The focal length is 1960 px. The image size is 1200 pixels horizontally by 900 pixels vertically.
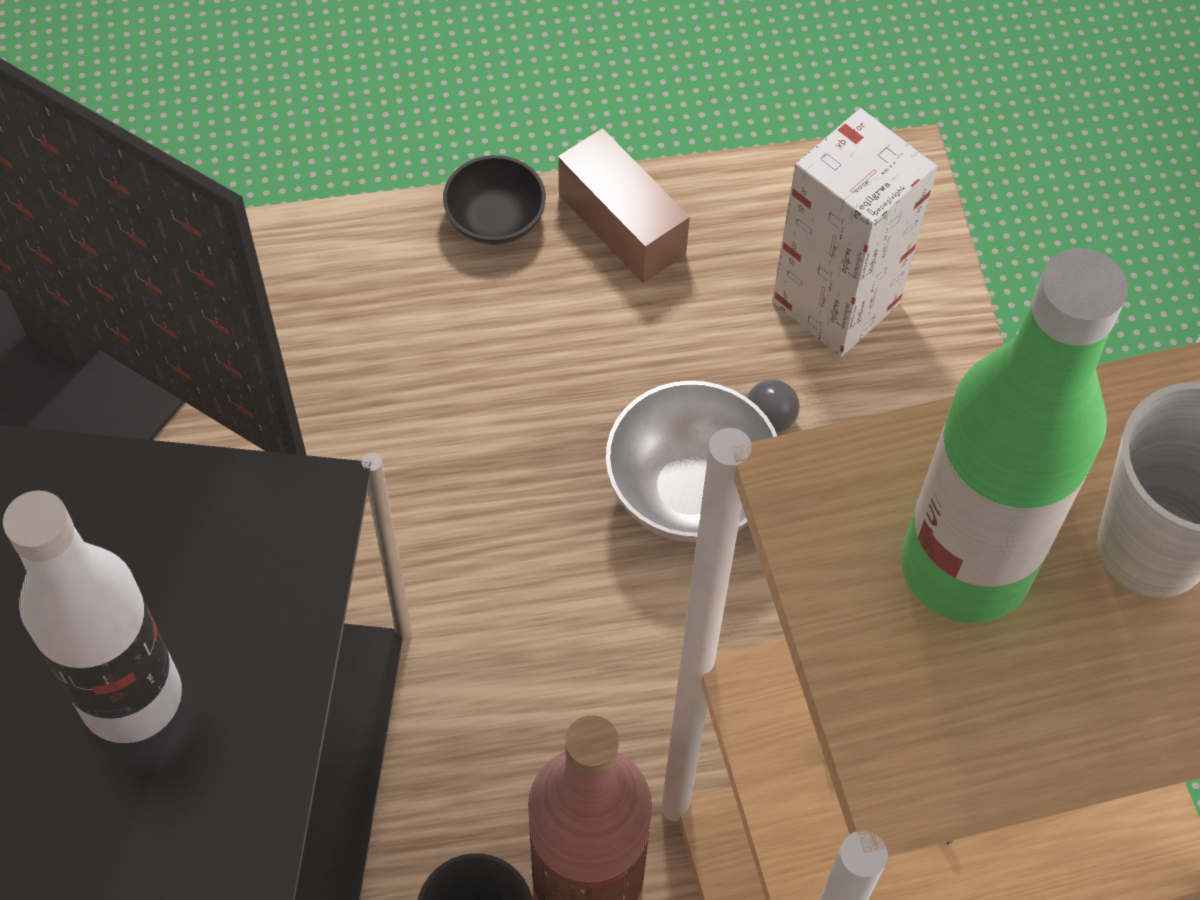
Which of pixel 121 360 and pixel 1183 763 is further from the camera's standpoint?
pixel 121 360

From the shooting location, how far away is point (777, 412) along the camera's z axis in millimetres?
1506

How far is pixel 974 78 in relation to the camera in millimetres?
2570

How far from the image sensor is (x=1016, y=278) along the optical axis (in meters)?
2.423

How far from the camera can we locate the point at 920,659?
86.9 cm

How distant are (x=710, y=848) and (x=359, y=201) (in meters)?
0.622

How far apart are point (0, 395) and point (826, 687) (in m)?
0.893

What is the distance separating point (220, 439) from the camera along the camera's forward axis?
153.1cm

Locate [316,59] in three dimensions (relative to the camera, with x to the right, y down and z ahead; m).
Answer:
(-0.371, -0.511, 2.570)

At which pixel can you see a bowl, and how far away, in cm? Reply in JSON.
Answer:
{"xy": [494, 199], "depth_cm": 163.7}

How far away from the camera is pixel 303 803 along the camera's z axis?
1113mm

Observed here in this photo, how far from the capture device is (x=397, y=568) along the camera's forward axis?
1.347 m

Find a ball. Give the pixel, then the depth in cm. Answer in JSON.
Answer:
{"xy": [776, 403], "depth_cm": 150.6}

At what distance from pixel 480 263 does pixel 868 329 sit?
321 mm

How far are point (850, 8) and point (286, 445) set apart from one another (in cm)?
148.6

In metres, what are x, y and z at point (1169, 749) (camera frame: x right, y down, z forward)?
(0.247, 0.130, 0.851)

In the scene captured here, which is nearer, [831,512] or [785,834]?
[831,512]

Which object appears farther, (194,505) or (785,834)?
(194,505)

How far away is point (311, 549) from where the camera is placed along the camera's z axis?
1.189 metres
